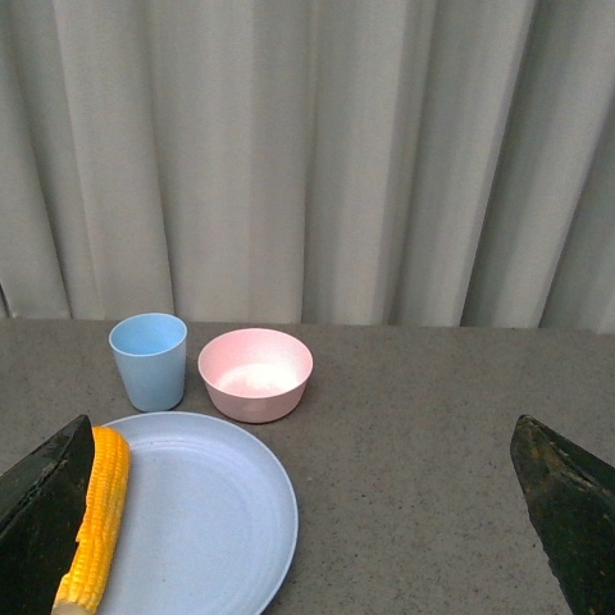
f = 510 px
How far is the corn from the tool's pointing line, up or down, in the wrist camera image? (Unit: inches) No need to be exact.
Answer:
10 in down
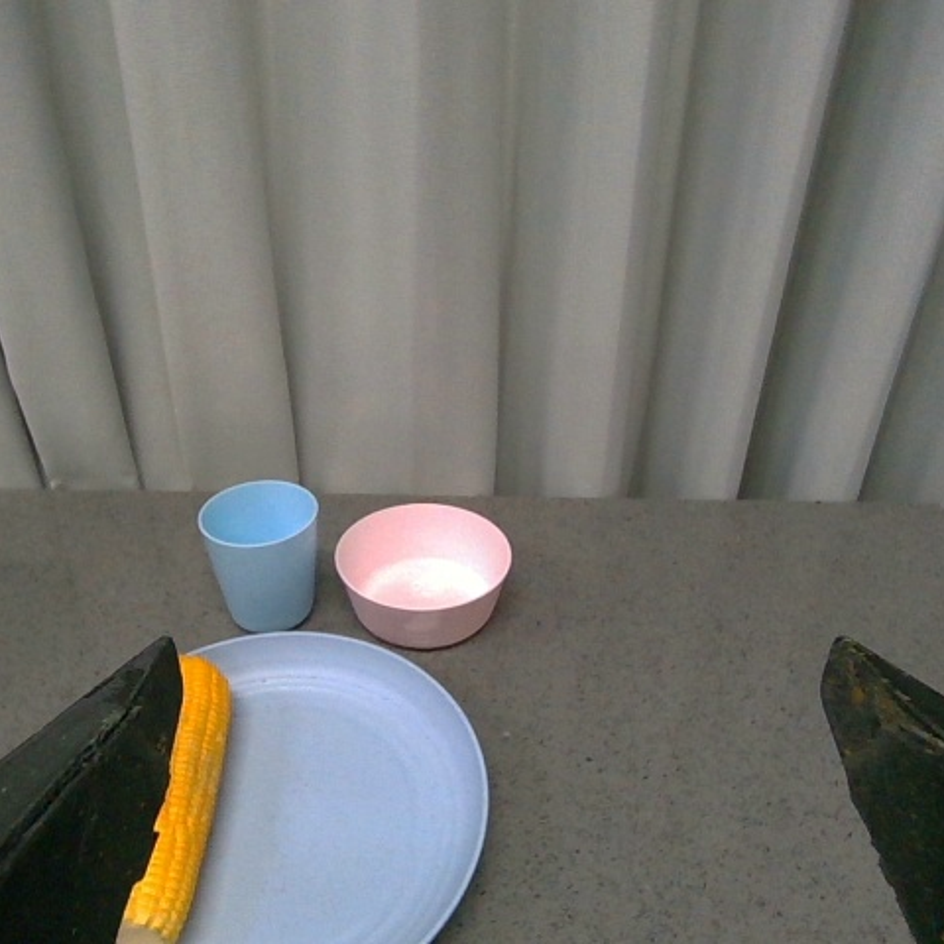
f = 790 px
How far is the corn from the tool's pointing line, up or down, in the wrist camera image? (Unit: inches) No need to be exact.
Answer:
10 in down
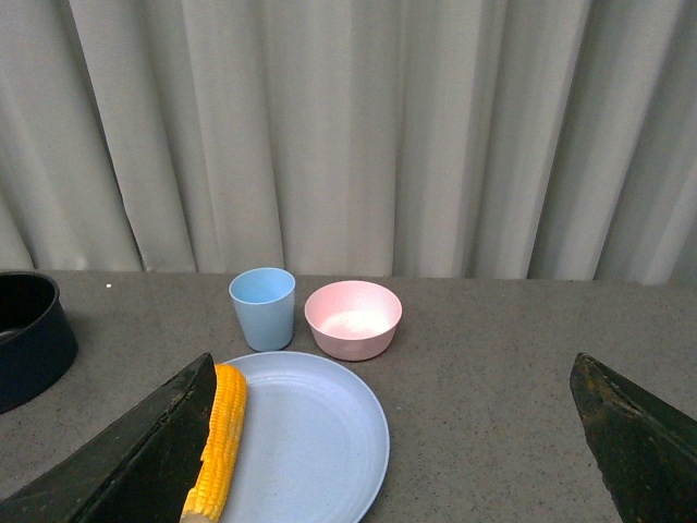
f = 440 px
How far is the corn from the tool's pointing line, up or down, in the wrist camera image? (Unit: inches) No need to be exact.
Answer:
10 in down
